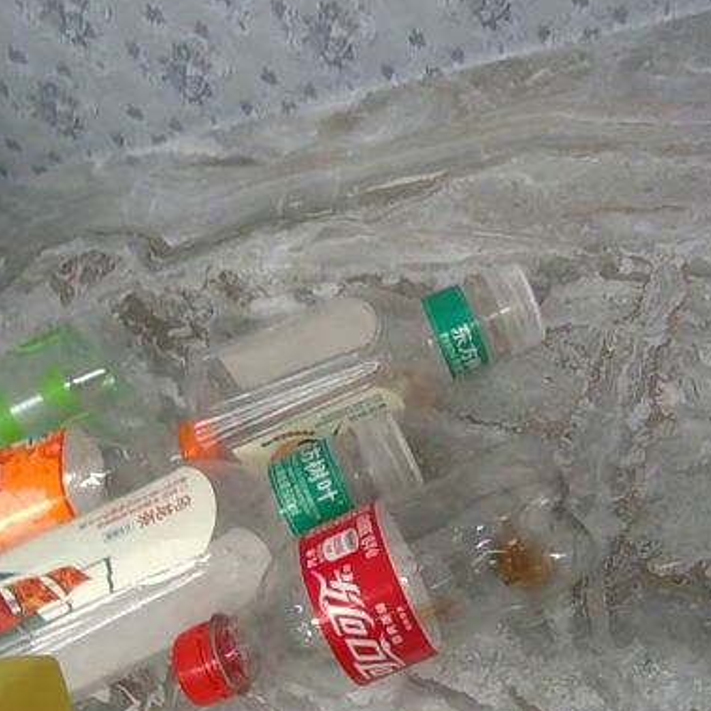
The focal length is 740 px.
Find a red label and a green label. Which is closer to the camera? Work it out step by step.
Red label: at (376, 636), depth ≈ 25.0 cm
Green label: at (447, 310), depth ≈ 32.4 cm
Depths: 25.0 < 32.4
Closer to the camera: red label
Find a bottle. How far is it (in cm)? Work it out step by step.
Location: (368, 353)
Edges: (184, 422), (533, 296)
Span in the image = √((533 − 184)² + (422 − 296)²) = 371 px
Real span ≈ 17.3 cm
Distance = focal length × real span ÷ span in the image = 740 × 17.3 ÷ 371 = 34.5 cm
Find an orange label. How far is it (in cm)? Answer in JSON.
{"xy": [19, 479], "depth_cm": 33.4}
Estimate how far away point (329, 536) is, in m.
0.265
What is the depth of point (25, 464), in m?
0.337
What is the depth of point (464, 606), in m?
0.297
